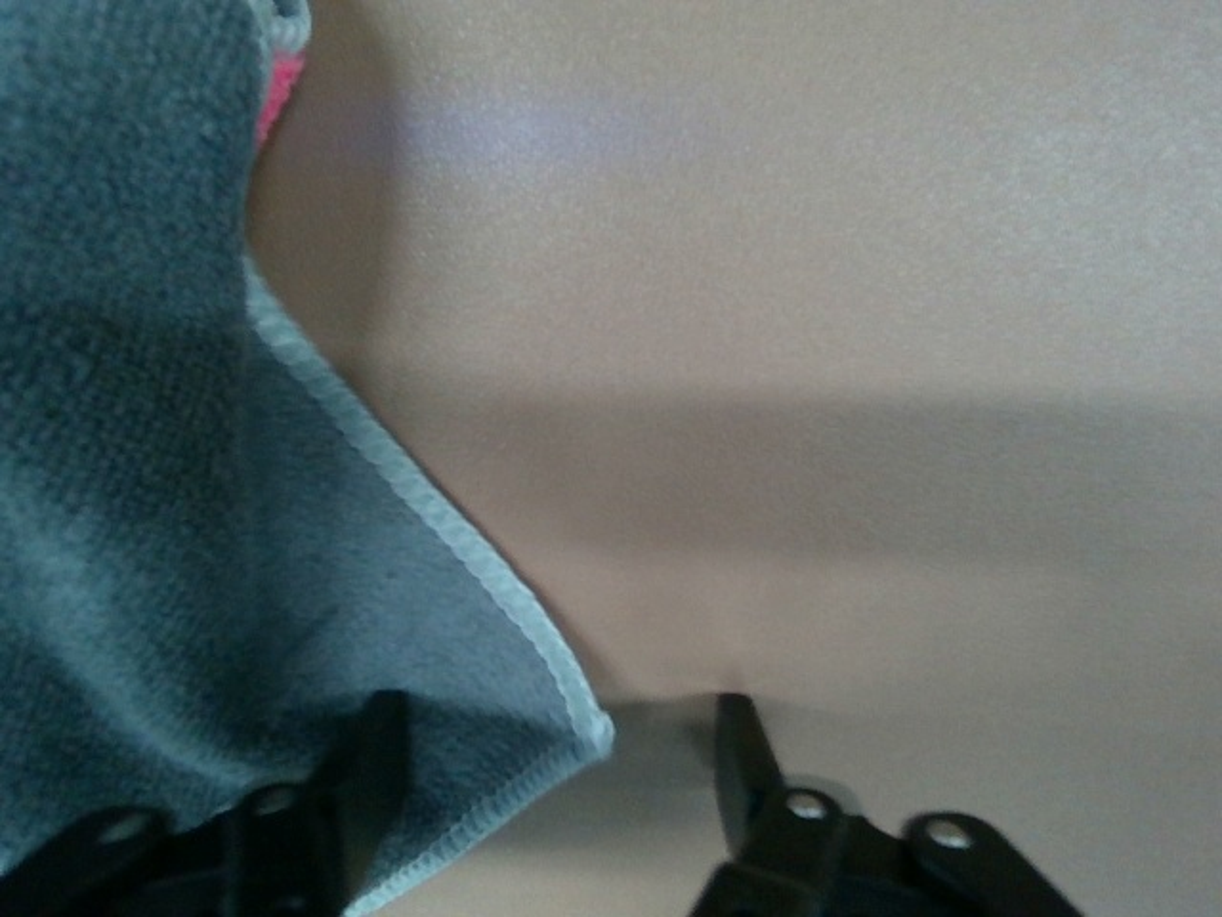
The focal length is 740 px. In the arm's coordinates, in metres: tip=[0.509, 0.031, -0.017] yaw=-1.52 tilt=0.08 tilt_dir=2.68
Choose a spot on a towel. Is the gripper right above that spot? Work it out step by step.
Towel: pixel (231, 562)
Where the gripper would land: (567, 730)
Gap right in the picture ≈ -0.050 m
Gap up in the picture ≈ 0.051 m
Picture right, in the arm's axes = (cos(yaw), sin(yaw)) = (cos(-1.52), sin(-1.52)) = (0.051, -0.999)
Picture up, in the arm's axes = (-sin(yaw), cos(yaw)) = (0.999, 0.051)
Move = gap right × picture right + gap up × picture up = -0.050 × (0.051, -0.999) + 0.051 × (0.999, 0.051) = (0.048, 0.053) m
Goal = tip + move = (0.509, 0.031) + (0.048, 0.053) = (0.557, 0.084) m
Distance to move = √(0.048² + 0.053²) = 0.072 m
Lined up (within 0.02 m)? 0.072 ≥ 0.02, so no
